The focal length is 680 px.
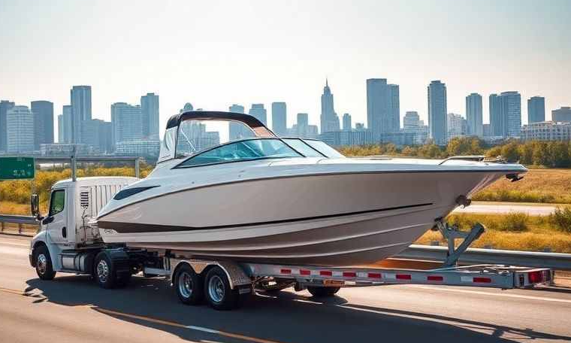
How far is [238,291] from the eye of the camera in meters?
11.4

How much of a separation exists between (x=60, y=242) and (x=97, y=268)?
1.67 m

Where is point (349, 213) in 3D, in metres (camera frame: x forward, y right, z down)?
(10.04, 0.95, 0.63)

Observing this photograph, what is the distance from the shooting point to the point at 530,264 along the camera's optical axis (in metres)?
12.5

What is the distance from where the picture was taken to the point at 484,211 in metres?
34.9

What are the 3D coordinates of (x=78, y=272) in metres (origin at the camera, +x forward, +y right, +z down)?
(15.08, -4.60, 2.25)

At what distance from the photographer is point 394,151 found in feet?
216

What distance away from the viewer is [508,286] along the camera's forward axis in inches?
348

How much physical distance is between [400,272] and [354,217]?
1029 mm

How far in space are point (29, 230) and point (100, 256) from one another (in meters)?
18.9

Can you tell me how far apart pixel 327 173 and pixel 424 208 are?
1.48 metres

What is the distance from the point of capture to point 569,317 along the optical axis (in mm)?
10094

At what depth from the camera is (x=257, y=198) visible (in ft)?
35.3

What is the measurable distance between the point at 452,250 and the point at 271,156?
3348 millimetres

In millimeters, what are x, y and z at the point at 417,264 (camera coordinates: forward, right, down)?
(10768, 2084, 1467)

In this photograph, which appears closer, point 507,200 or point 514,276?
point 514,276

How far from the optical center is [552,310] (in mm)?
10696

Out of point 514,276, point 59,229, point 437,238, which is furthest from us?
point 437,238

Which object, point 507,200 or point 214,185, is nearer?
point 214,185

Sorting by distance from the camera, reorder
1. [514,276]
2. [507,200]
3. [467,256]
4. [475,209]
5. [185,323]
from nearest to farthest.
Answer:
[514,276], [185,323], [467,256], [475,209], [507,200]

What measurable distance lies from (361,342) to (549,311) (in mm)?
3603

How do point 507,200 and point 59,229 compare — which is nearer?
point 59,229

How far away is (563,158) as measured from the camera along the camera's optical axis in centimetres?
6498
